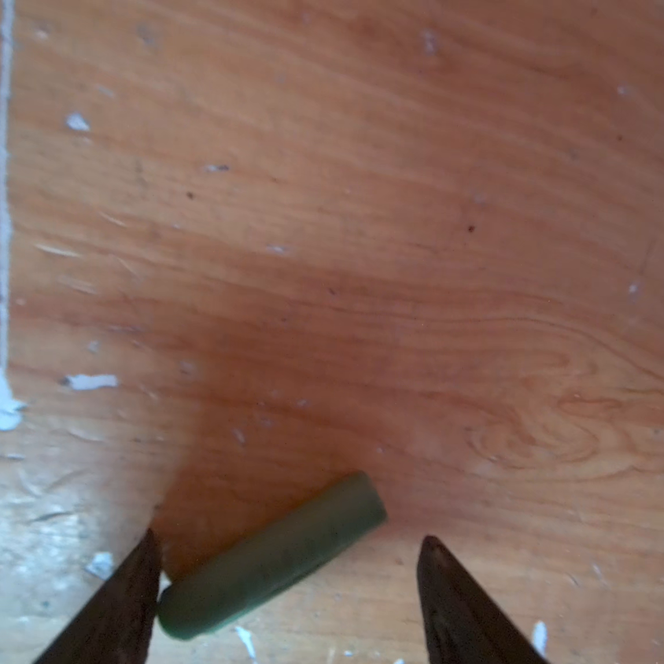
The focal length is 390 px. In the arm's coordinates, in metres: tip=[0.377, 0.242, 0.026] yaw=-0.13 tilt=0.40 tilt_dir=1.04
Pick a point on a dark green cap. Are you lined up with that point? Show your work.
Dark green cap: pixel (275, 556)
Spot straight below the gripper: (285, 557)
Error right in the image ≈ -0.003 m
Error up in the image ≈ 0.001 m
Image right, in the arm's axes = (cos(yaw), sin(yaw)) = (cos(-0.13), sin(-0.13)) = (0.992, -0.130)
Image up, in the arm's axes = (-sin(yaw), cos(yaw)) = (0.130, 0.992)
Move = error right · image right + error up · image up = -0.003 · (0.992, -0.130) + 0.001 · (0.130, 0.992) = (-0.003, 0.001) m
Goal = tip + move = (0.377, 0.242) + (-0.003, 0.001) = (0.374, 0.243) m
Distance to move = √((-0.003)² + 0.001²) = 0.003 m
Lined up (within 0.02 m)? 0.003 < 0.02, so yes
